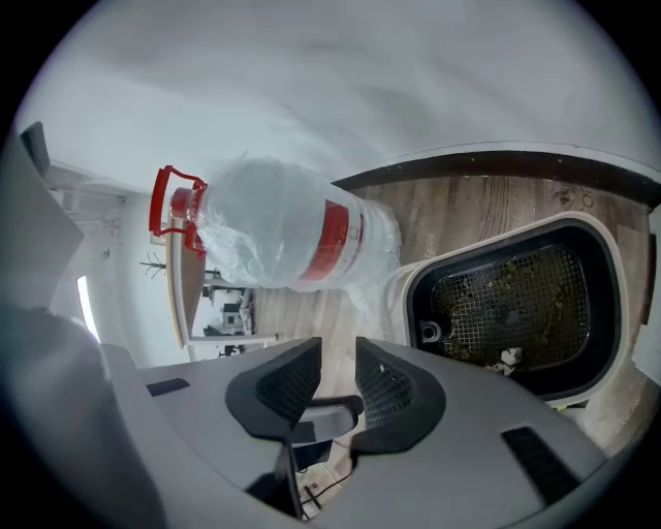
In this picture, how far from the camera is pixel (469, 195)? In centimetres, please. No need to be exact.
26 centimetres

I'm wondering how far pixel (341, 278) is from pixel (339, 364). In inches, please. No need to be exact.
17 inches

